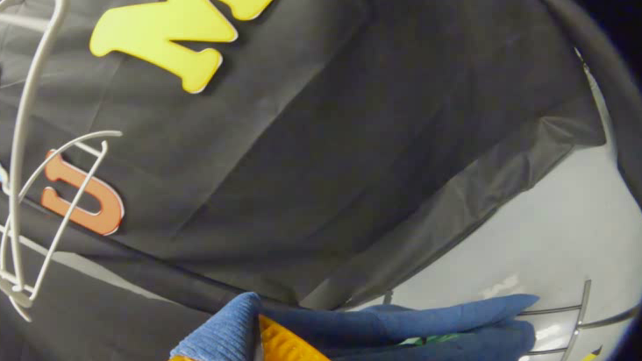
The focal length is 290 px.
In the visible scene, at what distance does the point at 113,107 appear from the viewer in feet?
1.539

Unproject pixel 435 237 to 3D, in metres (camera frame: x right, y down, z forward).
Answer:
(0.426, 0.213, 0.952)

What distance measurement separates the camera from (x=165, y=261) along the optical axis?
32.18 inches

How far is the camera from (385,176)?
79.3 centimetres

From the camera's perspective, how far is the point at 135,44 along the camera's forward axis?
400 mm

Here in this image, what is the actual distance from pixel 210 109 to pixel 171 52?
0.531 ft

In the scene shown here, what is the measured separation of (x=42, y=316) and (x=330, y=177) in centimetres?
106.0

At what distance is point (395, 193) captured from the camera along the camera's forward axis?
2.794 feet

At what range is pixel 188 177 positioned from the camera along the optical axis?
62.9 centimetres

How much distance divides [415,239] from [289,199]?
0.528 m

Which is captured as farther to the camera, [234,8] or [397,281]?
[397,281]

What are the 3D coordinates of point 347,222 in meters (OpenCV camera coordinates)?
(0.088, 0.148, 0.880)

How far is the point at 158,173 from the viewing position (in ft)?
1.969

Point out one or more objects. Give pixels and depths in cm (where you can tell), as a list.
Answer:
- blue cloth (424,350)
- rail (99,237): 69.4 cm

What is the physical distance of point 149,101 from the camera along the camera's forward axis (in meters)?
0.487

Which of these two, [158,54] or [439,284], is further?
[439,284]

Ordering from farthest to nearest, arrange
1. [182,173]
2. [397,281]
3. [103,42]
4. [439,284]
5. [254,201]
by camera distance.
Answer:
1. [397,281]
2. [439,284]
3. [254,201]
4. [182,173]
5. [103,42]

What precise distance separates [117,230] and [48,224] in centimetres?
31.9
